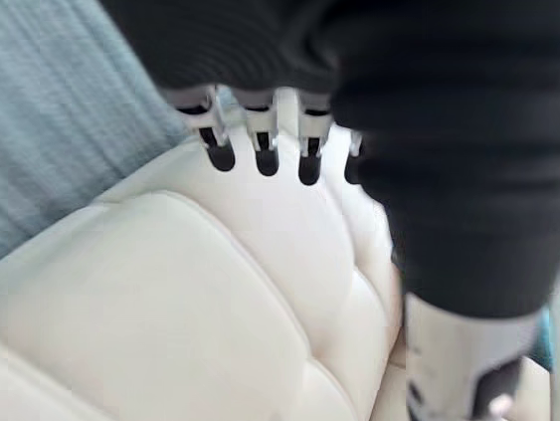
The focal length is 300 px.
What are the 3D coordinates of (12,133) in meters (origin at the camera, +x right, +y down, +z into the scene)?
(-0.374, -0.107, 0.453)

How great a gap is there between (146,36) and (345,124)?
0.157ft

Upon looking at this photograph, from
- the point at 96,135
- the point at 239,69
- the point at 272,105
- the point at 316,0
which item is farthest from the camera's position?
the point at 96,135

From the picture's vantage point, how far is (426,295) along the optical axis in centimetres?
6.4

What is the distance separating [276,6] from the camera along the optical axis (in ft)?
0.173

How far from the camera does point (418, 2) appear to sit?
0.137ft

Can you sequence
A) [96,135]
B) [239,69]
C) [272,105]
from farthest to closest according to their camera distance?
[96,135] > [272,105] > [239,69]

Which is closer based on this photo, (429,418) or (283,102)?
(429,418)

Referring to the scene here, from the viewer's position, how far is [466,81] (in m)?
0.043

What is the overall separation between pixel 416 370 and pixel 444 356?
1.3 cm

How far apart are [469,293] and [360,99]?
0.045m

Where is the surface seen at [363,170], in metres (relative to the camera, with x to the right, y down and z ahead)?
(0.018, -0.009, 0.064)

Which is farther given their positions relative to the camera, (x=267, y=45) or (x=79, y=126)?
(x=79, y=126)

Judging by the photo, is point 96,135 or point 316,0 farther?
point 96,135

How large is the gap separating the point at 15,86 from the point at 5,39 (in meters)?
0.065

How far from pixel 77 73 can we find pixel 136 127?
0.368ft

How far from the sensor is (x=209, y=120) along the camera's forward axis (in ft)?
0.410

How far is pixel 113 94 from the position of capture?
0.553 meters

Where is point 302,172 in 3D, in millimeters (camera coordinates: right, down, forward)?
(13, -22, 173)

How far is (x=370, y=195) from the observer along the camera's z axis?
0.217ft

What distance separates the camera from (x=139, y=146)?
579mm

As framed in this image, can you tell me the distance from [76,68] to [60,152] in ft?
0.464

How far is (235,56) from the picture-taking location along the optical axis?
6.9cm
